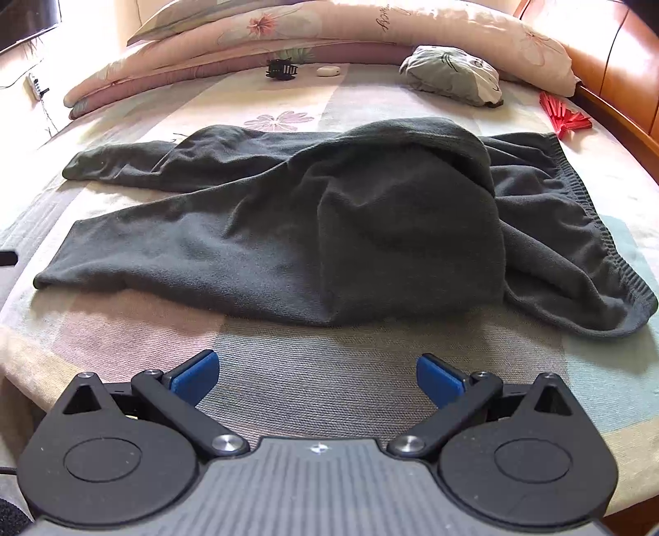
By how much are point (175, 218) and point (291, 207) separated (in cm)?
12.3

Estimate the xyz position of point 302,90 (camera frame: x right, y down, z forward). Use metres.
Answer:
(-0.036, -0.385, 0.523)

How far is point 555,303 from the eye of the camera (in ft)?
0.574

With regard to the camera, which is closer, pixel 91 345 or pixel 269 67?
pixel 91 345

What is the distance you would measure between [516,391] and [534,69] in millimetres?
905

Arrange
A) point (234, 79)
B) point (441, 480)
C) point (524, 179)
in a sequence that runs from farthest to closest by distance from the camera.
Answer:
point (234, 79)
point (524, 179)
point (441, 480)

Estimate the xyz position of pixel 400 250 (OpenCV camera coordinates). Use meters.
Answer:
(0.049, -0.021, 0.184)

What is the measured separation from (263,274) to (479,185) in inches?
6.39

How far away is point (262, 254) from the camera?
0.766ft

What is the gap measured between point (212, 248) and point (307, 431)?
6.29 inches

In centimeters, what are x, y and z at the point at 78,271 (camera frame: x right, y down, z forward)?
(-24.7, -1.3, 24.2)

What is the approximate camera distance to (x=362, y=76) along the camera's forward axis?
22.42 inches

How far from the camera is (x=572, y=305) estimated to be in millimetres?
171

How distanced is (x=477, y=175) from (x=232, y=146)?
0.270 metres

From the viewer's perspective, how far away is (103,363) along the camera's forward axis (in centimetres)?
18.5

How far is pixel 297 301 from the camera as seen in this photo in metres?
0.202

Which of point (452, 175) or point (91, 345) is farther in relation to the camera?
point (91, 345)

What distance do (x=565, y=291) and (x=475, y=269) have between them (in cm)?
8.6

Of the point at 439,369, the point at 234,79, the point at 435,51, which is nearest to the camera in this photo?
the point at 439,369

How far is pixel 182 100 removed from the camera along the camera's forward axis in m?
0.593

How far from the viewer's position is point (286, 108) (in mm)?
461

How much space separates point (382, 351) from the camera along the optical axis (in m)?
0.180

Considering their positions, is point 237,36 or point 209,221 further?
point 237,36
